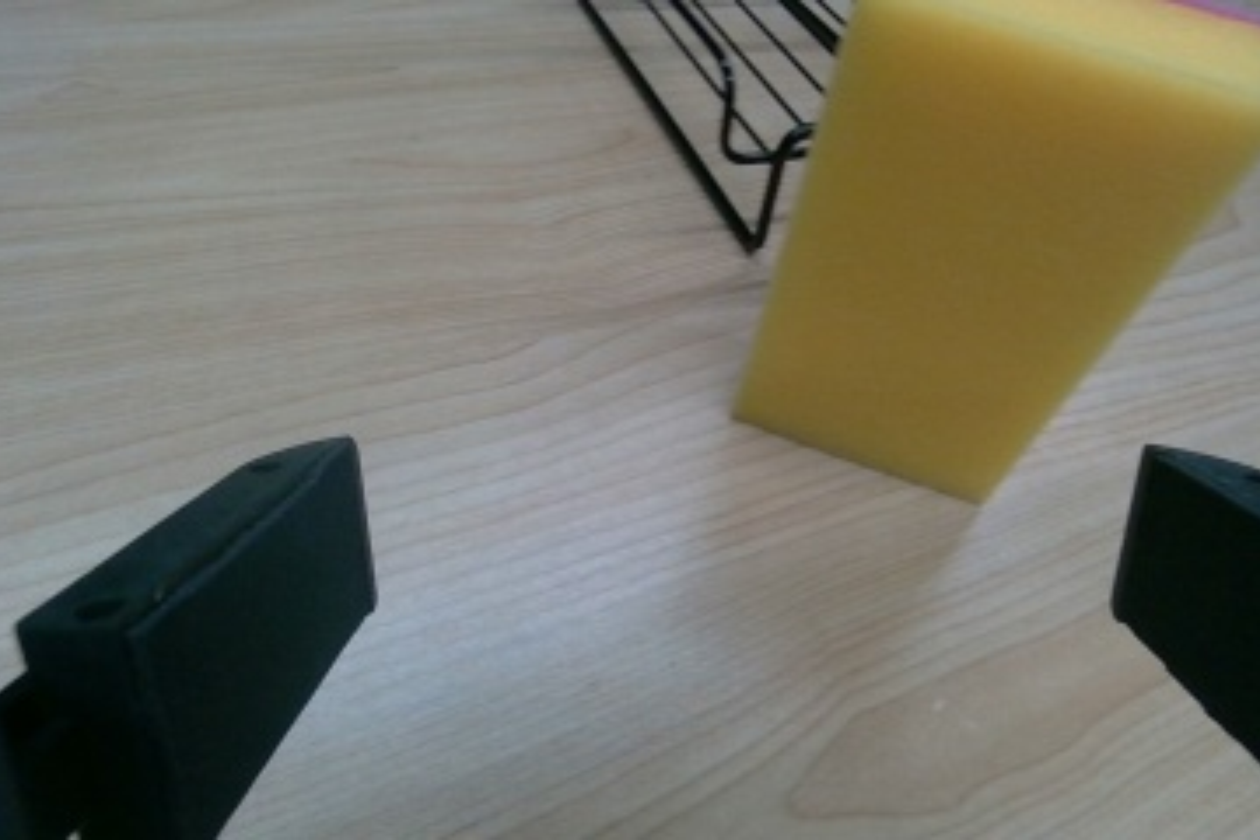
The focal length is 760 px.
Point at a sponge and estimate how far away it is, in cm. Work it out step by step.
Position in the image: (1002, 239)
Opposite edges: (805, 172), (1160, 277)
Size in the image = √((1160 − 805)² + (277 − 172)²) = 370 px
Physical size ≈ 6.7 cm
Distance = focal length × physical size / size in the image = 760 × 6.7 / 370 = 13.8 cm
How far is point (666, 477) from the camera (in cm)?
18.8
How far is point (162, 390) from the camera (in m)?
0.183
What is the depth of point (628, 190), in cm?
25.8
